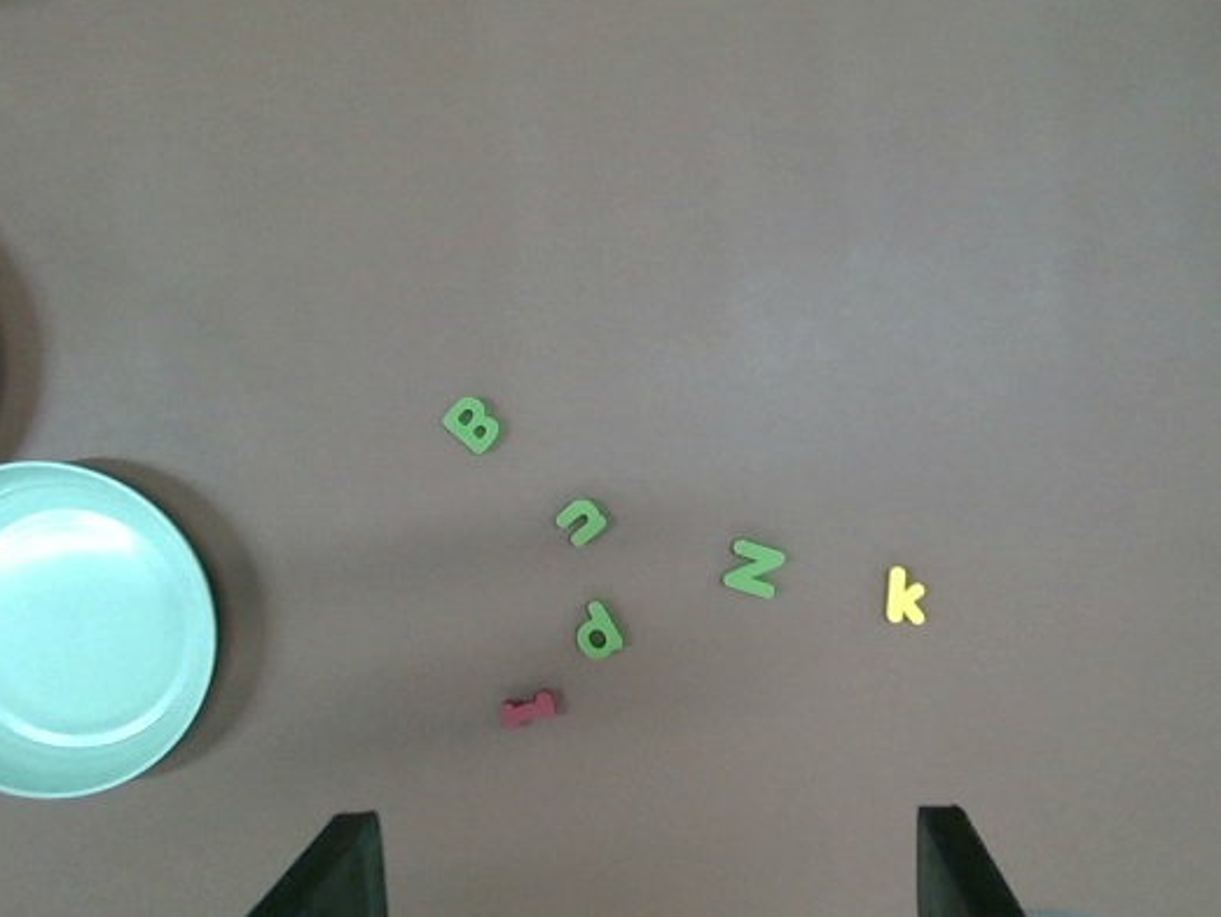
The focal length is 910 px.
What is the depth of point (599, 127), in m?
0.526
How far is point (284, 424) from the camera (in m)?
0.539
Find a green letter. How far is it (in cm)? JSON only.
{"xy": [761, 557], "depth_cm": 54.2}
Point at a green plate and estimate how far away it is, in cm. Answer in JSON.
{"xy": [85, 600], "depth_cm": 54.3}
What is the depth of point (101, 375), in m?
0.537
